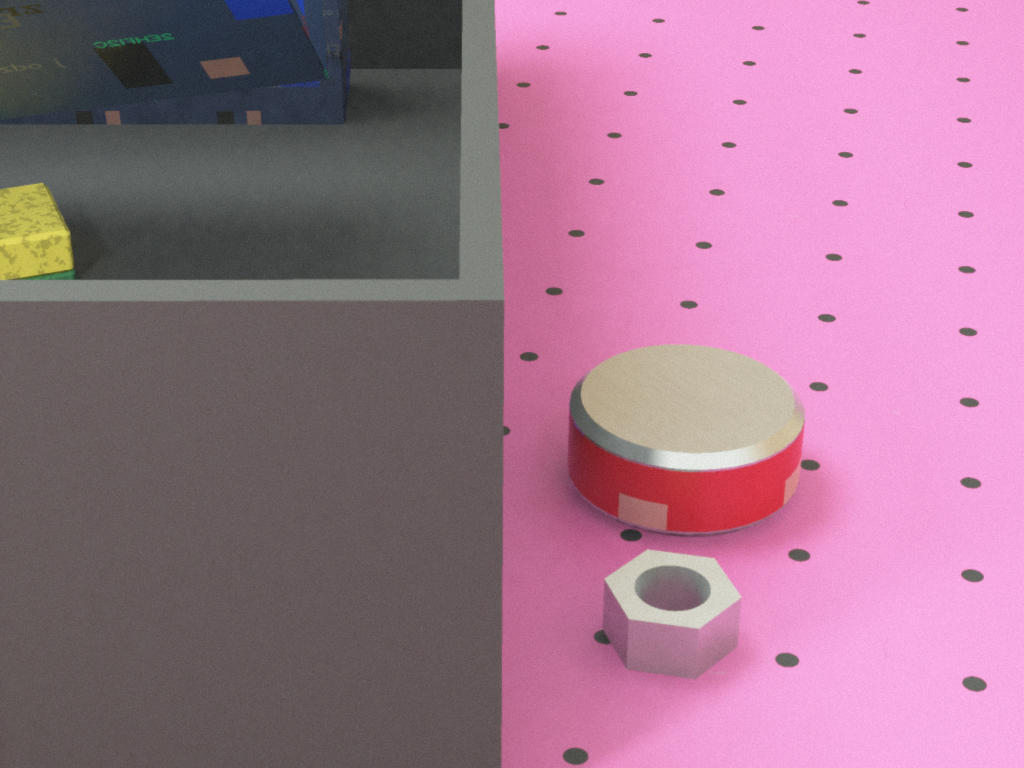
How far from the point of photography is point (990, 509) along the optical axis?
2.260ft

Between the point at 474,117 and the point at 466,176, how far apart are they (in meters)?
0.042

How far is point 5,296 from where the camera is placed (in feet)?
1.515

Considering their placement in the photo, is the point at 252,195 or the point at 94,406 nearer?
the point at 94,406

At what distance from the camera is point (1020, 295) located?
2.733 ft

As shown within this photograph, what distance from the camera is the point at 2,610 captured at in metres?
0.507

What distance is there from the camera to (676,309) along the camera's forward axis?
81.9cm

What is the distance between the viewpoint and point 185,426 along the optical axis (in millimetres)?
479

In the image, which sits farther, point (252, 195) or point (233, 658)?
point (252, 195)

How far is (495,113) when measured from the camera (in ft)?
1.850

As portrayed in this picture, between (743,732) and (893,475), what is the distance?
0.161m

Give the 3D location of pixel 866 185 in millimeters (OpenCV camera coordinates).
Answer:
(173, -97, 932)

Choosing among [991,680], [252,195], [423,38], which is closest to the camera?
[991,680]

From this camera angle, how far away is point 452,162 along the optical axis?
37.18 inches

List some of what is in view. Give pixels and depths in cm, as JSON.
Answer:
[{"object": "nut", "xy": [671, 632], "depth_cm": 59.7}]

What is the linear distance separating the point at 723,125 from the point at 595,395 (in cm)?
34.7

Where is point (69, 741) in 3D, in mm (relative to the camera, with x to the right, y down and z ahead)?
(-123, 99, 530)

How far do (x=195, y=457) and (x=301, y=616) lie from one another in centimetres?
5.6
